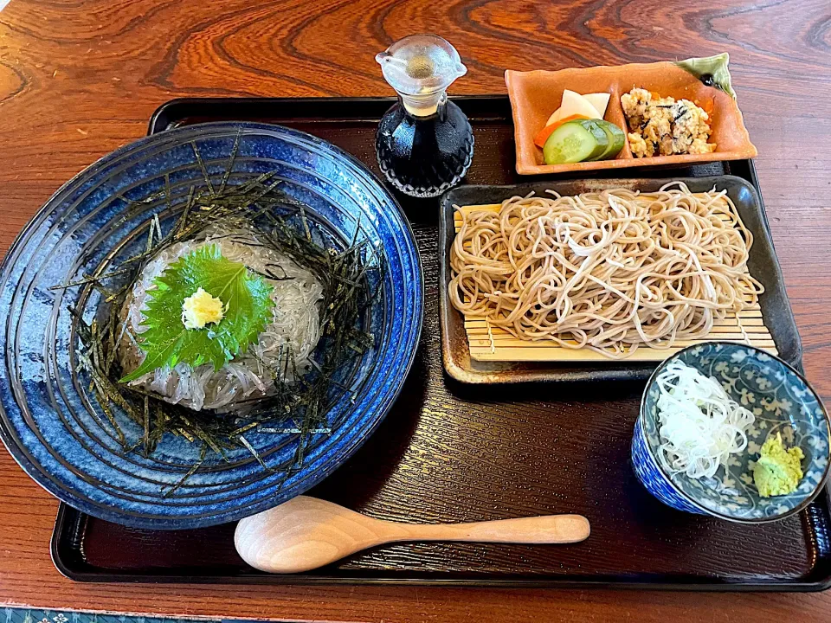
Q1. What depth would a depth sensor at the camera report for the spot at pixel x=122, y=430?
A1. About 35.5cm.

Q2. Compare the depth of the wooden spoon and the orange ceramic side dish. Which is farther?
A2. The orange ceramic side dish.

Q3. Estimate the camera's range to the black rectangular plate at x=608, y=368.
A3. About 39.0cm.

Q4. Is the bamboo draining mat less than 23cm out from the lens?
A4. No.

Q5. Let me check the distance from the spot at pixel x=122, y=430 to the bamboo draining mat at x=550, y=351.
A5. About 23.8cm.

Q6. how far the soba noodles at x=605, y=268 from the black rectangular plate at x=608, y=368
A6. About 6.3cm.

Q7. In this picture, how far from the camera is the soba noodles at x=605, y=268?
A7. About 41.1cm.

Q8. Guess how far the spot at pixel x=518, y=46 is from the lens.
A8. About 51.5cm.

